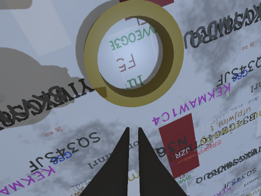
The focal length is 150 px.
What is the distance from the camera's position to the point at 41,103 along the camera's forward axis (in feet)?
0.524

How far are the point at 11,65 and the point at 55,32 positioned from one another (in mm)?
50

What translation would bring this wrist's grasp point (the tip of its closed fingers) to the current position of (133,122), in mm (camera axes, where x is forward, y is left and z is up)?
(98, -2, -9)

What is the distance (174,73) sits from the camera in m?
0.161

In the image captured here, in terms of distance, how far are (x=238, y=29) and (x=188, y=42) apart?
0.234 feet

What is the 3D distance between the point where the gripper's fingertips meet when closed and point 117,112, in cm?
8.7

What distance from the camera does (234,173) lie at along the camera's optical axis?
0.330 metres

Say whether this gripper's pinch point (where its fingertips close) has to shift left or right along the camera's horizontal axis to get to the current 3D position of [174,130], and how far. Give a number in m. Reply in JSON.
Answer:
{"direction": "right", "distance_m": 0.065}

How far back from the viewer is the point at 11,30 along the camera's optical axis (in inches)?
5.08

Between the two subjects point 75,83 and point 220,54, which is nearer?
point 75,83

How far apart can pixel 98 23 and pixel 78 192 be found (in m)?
0.231

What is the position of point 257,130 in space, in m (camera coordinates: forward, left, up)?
(0.289, -0.241, -0.061)

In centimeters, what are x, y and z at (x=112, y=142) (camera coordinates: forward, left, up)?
(20.5, 2.4, -6.0)

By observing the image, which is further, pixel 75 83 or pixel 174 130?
pixel 174 130

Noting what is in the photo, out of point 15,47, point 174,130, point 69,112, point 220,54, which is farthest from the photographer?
point 174,130

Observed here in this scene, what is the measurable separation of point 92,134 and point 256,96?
264 millimetres

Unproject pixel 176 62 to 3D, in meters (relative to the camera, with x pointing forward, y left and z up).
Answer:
(0.157, -0.048, 0.037)

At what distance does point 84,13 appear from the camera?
5.45 inches

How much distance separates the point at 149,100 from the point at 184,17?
99mm

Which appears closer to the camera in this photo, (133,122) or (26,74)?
(26,74)

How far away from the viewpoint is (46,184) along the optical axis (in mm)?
204

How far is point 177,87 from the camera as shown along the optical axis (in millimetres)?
199

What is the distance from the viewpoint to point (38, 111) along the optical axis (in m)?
0.162

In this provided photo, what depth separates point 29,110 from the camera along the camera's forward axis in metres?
0.159

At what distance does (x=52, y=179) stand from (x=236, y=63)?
295mm

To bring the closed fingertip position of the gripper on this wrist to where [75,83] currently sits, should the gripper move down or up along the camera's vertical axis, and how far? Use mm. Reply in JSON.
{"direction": "up", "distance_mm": 38}

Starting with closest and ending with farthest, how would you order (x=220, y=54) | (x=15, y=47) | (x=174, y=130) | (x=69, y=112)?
1. (x=15, y=47)
2. (x=69, y=112)
3. (x=220, y=54)
4. (x=174, y=130)
